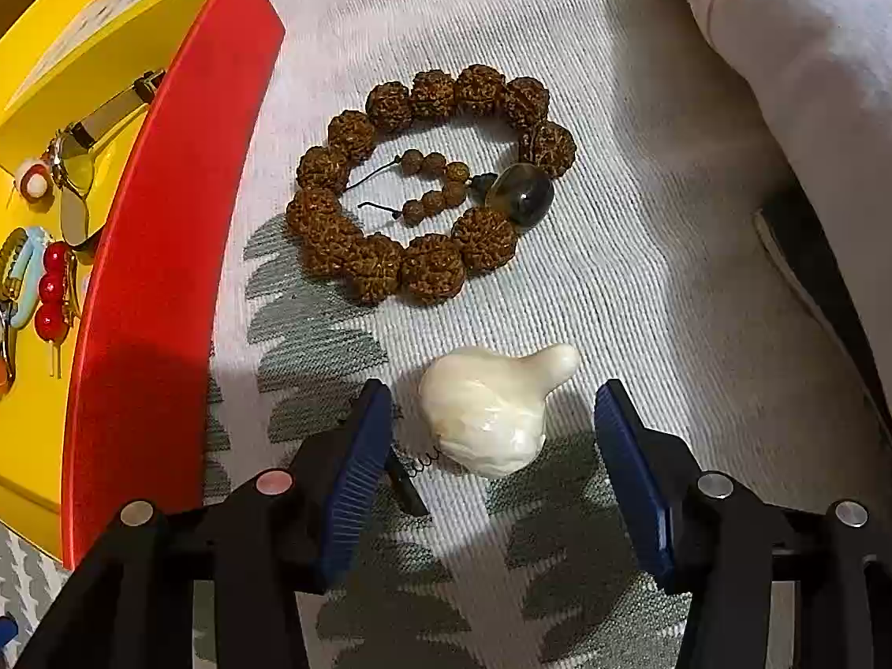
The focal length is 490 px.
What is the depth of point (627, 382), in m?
0.135
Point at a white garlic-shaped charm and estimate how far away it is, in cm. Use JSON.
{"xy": [482, 401], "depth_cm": 10.2}
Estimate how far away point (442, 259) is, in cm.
13.5
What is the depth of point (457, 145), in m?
0.172
